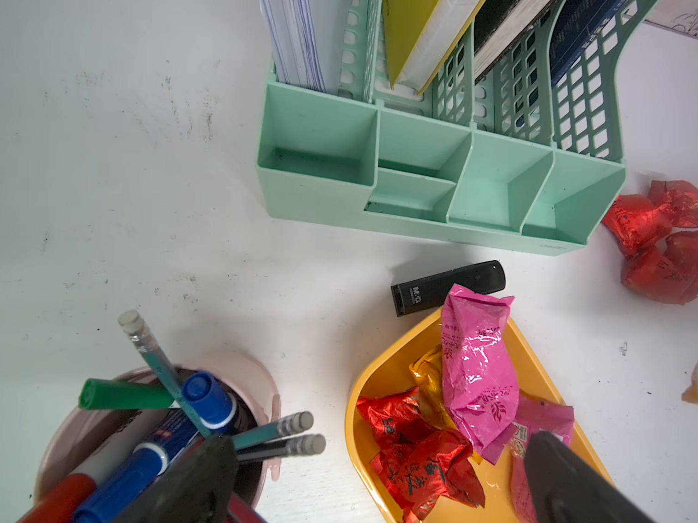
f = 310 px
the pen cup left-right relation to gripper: left
